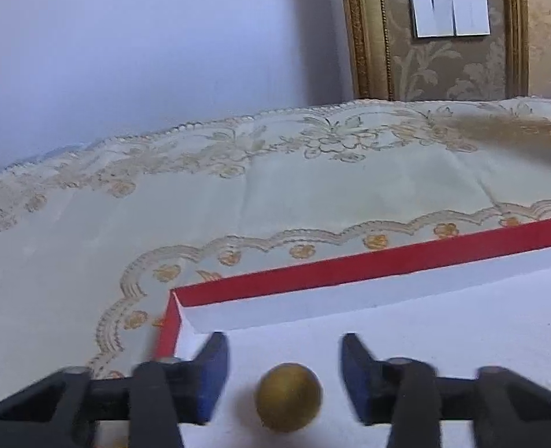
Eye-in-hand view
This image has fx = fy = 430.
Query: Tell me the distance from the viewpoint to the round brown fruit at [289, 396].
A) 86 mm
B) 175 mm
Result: B)
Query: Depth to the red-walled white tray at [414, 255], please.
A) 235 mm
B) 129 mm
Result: A)
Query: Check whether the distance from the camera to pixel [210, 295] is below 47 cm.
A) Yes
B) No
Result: A)
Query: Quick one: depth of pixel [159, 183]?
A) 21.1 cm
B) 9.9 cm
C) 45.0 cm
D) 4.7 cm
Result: C)
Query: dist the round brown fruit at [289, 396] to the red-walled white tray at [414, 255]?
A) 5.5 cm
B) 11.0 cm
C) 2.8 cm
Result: B)
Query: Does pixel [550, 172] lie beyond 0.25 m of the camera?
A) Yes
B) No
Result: A)
